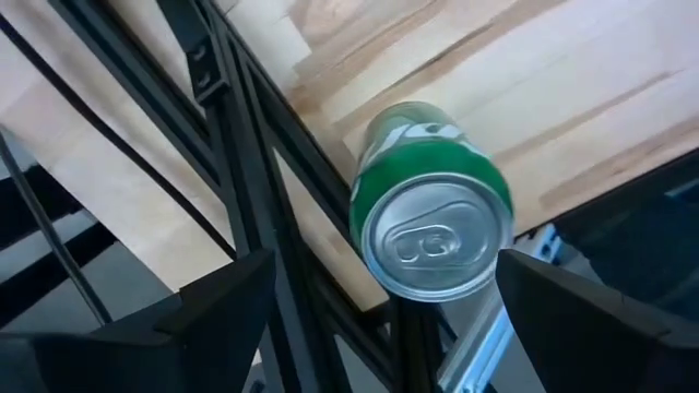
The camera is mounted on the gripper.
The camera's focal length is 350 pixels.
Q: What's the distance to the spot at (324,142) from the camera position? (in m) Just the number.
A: 0.249
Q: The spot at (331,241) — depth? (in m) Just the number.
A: 0.272
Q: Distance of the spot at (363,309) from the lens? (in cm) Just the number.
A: 29.9
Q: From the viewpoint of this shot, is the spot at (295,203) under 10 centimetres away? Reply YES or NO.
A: NO
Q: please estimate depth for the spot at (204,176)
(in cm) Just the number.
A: 24.5
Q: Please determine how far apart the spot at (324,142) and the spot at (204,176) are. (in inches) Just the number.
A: 3.4
